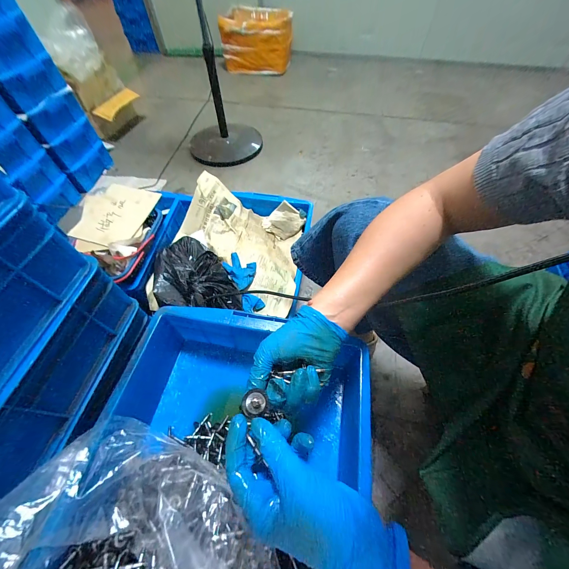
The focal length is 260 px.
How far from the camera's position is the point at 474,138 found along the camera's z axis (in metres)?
1.15

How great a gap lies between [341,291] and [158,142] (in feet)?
4.63

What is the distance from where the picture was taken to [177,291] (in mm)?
595

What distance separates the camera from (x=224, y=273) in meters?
0.64

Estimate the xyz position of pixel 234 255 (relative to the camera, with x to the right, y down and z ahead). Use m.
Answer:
(-0.134, -0.078, 0.695)

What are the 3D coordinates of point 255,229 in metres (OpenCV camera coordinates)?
(-0.099, -0.183, 0.866)

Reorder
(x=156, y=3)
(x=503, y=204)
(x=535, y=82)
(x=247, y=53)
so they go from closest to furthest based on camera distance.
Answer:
(x=503, y=204) < (x=535, y=82) < (x=247, y=53) < (x=156, y=3)

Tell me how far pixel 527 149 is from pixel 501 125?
1450 mm

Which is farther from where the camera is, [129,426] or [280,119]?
[280,119]

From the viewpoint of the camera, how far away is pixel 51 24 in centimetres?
99.4

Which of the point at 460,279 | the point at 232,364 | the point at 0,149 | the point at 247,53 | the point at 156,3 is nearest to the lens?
the point at 460,279

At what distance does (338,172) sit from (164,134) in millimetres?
894

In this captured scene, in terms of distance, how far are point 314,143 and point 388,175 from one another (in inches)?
14.99

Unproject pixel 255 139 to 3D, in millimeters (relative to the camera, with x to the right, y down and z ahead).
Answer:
(-145, -726, 1301)

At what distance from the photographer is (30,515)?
22.2cm

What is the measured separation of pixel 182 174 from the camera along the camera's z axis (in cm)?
114.7

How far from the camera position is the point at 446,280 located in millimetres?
383

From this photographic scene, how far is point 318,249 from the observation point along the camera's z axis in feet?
1.61

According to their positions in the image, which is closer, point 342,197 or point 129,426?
point 129,426

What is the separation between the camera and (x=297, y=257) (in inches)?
20.97

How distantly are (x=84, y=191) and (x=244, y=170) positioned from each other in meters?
0.66

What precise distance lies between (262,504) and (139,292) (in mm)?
589

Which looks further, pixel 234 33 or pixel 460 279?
pixel 234 33
